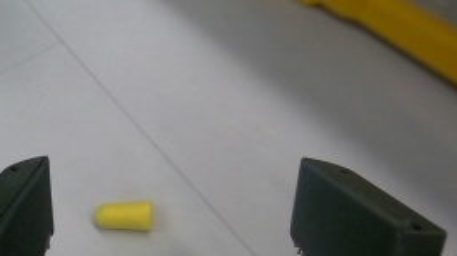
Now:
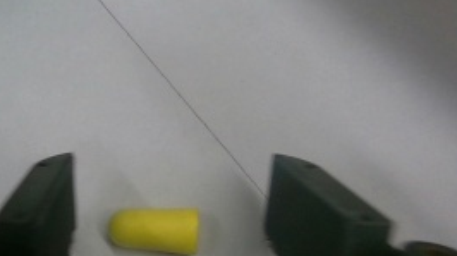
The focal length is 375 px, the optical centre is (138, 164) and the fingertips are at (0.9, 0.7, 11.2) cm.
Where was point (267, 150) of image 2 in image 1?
[199, 162]
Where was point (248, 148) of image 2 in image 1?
[187, 162]
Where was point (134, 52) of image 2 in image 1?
[112, 103]
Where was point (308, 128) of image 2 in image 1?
[227, 147]
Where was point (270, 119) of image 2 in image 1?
[202, 142]
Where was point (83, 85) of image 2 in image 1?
[77, 127]
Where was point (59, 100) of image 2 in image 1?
[61, 137]
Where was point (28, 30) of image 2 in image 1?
[39, 92]
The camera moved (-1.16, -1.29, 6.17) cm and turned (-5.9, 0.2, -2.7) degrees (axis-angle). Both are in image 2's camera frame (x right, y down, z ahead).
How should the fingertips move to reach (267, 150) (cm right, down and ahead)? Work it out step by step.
In image 1: (199, 162)
Lens distortion: small
Corrected for the turn = (199, 162) rotated by (5.9, -0.2, 2.7) degrees = (199, 126)
Parallax in x = 199 - 267 = -68 px
Pixels from centre = 199 - 138 = 61 px
Depth = (focal length · move right - pixels from centre · move ahead) / parallax = (375 · (-1.16) - 61 · 6.17) / (-68) = (-435 - 376.37) / (-68) = -811.37 / (-68) = 11.9 cm
Right of the camera = (x - centre x) · depth / focal length = (267 - 138) · 11.9 / 375 = 4.1 cm
Down from the camera = (y - centre y) · depth / focal length = (150 - 164) · 11.9 / 375 = -0.4 cm
From the fingertips = (right, down, depth) - fingertips = (4.1, -0.4, 11.9) - (0.9, 0.7, 11.2) = (3.2, -1.1, 0.7) cm
Between the fingers? maybe
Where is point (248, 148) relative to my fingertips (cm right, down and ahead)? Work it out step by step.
In image 1: (187, 162)
Lens distortion: small
Corrected for the turn = (187, 162) rotated by (5.9, -0.2, 2.7) degrees = (187, 126)
Parallax in x = 187 - 248 = -61 px
Pixels from centre = 187 - 138 = 49 px
Depth = (focal length · move right - pixels from centre · move ahead) / parallax = (375 · (-1.16) - 49 · 6.17) / (-61) = (-435 - 302.33) / (-61) = -737.33 / (-61) = 12.1 cm
Right of the camera = (x - centre x) · depth / focal length = (248 - 138) · 12.1 / 375 = 3.5 cm
Down from the camera = (y - centre y) · depth / focal length = (148 - 164) · 12.1 / 375 = -0.5 cm
From the fingertips = (right, down, depth) - fingertips = (3.5, -0.5, 12.1) - (0.9, 0.7, 11.2) = (2.6, -1.2, 0.9) cm
Between the fingers? maybe
